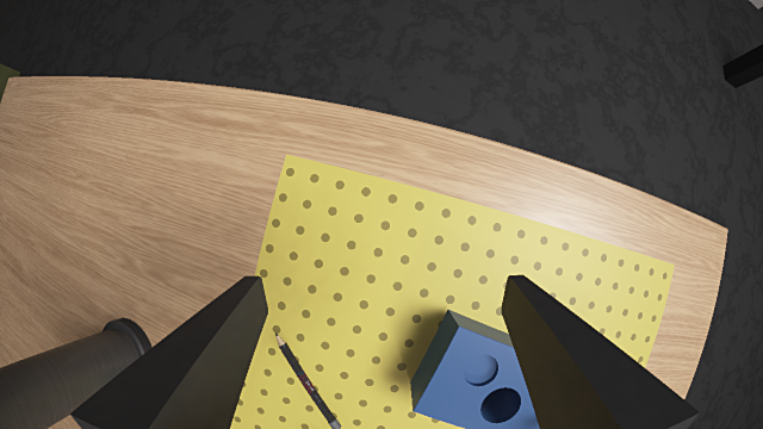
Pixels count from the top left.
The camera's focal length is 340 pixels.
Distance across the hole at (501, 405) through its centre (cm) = 3.8
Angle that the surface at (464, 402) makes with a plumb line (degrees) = 90
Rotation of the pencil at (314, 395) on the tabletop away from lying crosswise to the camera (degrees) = 61
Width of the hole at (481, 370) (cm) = 3.1
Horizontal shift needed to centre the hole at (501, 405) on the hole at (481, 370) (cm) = 4.4
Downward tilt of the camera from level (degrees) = 86
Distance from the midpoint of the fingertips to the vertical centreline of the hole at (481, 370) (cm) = 12.3
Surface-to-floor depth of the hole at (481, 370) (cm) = 0.6
